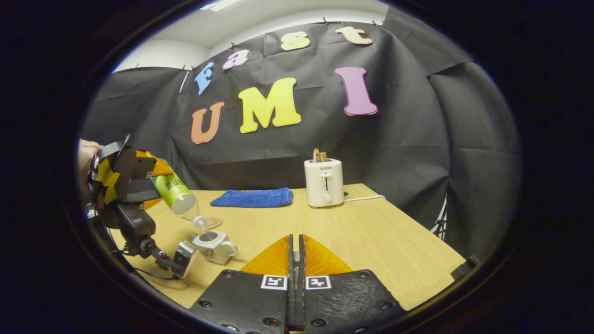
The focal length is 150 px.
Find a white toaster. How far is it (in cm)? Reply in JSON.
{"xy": [322, 172], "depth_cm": 45.7}
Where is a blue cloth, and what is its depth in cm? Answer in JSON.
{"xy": [252, 198], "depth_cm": 58.3}
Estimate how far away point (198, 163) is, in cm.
84.9
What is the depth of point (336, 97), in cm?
59.3
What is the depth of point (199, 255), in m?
0.210
